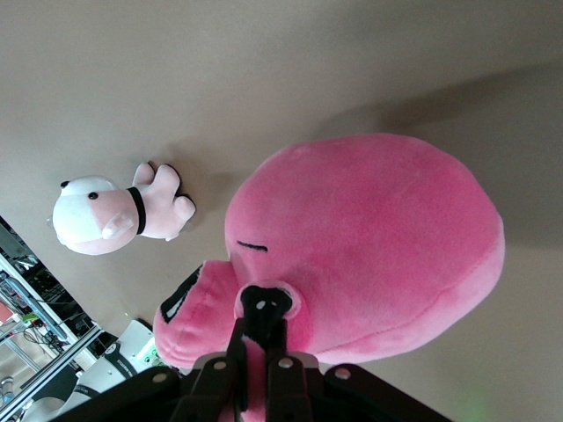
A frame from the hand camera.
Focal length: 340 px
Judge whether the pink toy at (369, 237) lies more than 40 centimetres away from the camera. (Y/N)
N
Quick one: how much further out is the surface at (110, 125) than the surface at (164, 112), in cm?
about 8.9 centimetres
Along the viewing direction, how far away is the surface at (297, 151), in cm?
about 23.0 centimetres
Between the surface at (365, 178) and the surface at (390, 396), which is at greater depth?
the surface at (365, 178)
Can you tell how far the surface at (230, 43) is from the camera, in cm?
about 34.7 centimetres
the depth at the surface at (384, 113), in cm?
about 30.5 centimetres
